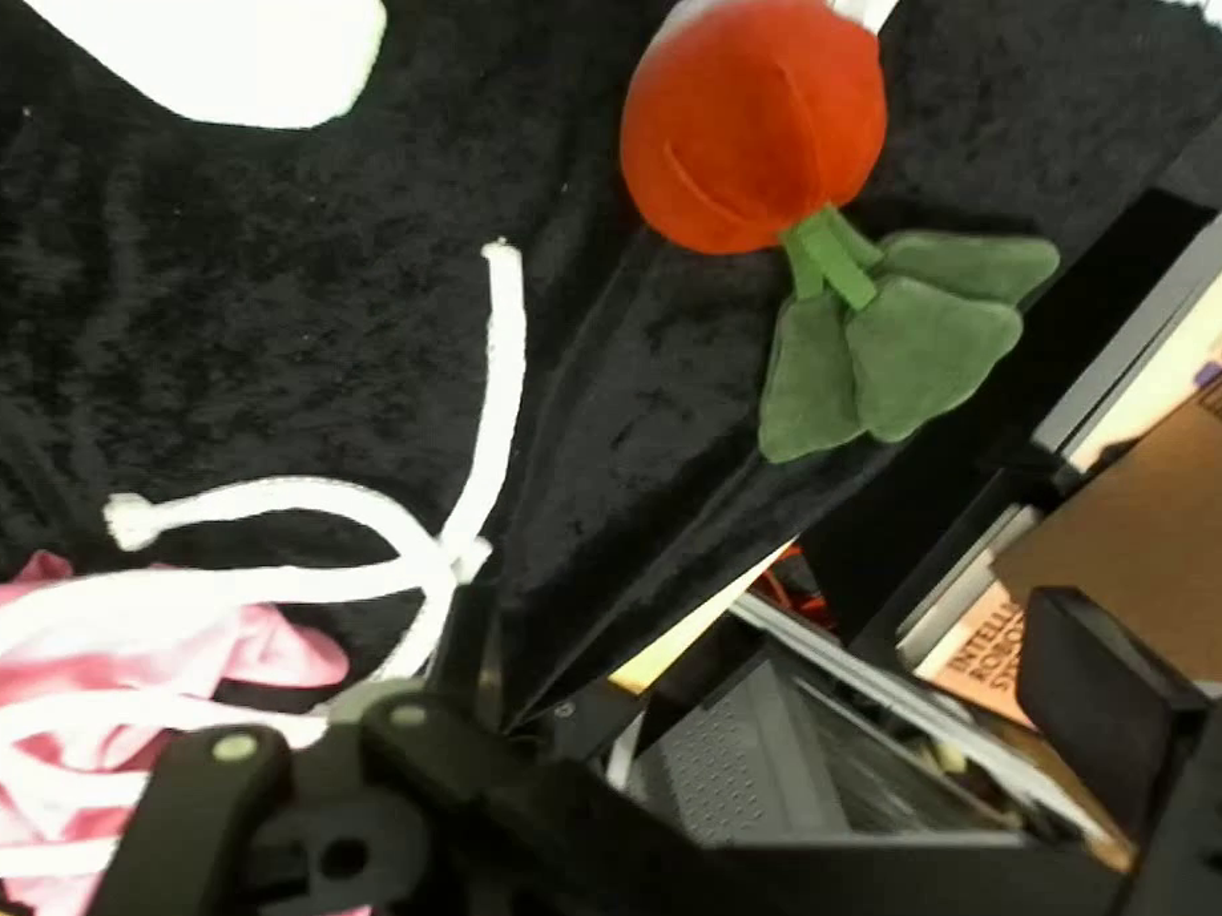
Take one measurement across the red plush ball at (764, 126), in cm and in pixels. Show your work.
True span ≈ 7.7 cm
Opposite edges: (622, 126), (884, 126)
Span in the image = 884 - 622 = 262 px
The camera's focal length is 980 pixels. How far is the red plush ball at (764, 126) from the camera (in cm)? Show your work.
Distance from the camera = focal length * true span / span in the image = 980 * 7.7 / 262 = 28.8 cm
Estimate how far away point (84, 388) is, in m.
0.373
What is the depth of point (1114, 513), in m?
0.776
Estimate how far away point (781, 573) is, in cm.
143.3
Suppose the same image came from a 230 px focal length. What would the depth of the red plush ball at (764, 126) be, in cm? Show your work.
Distance from the camera = focal length * true span / span in the image = 230 * 7.7 / 262 = 6.8 cm
